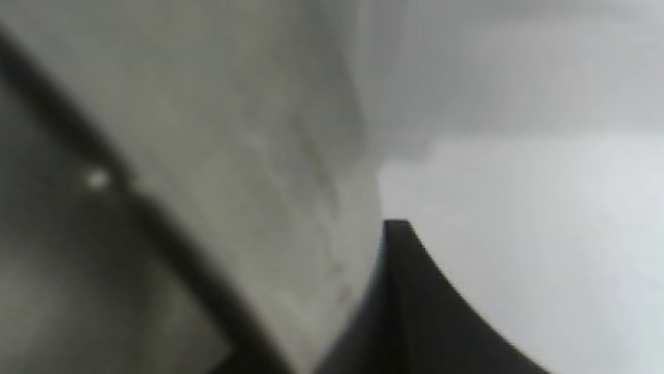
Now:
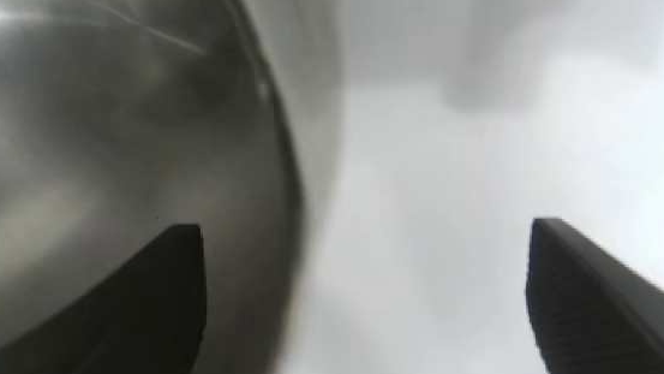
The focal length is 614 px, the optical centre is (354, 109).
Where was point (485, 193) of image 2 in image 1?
[530, 261]
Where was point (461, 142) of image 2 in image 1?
[503, 202]
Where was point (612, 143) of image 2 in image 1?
out of view
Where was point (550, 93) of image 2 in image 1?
[618, 150]
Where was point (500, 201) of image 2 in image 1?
[547, 272]
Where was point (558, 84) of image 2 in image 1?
[629, 140]
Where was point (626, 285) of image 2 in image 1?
on the gripper
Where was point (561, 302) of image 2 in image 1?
on the gripper
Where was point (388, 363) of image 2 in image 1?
out of view
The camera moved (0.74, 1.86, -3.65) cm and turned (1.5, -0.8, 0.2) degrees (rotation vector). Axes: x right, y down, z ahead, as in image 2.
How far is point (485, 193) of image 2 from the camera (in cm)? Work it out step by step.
Same point in image 1: (530, 261)
Lens distortion: small
Without the rotation = (530, 261) rotated by (-1.5, 0.8, -0.2) degrees = (541, 278)
Shift in y = 278 - 193 = 85 px
Pixels from centre = 278 - 109 = 169 px
Depth = (focal length * move down - pixels from centre * move ahead) / shift = (614 * 1.86 - 169 * (-3.65)) / 85 = (1142.04 - (-616.85)) / 85 = 1758.89 / 85 = 20.7 cm
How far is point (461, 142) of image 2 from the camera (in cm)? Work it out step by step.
Same point in image 1: (503, 202)
Lens distortion: small
Without the rotation = (503, 202) rotated by (-1.5, 0.8, -0.2) degrees = (513, 218)
Shift in y = 218 - 142 = 76 px
Pixels from centre = 218 - 109 = 109 px
Depth = (focal length * move down - pixels from centre * move ahead) / shift = (614 * 1.86 - 109 * (-3.65)) / 76 = (1142.04 - (-397.85)) / 76 = 1539.89 / 76 = 20.3 cm
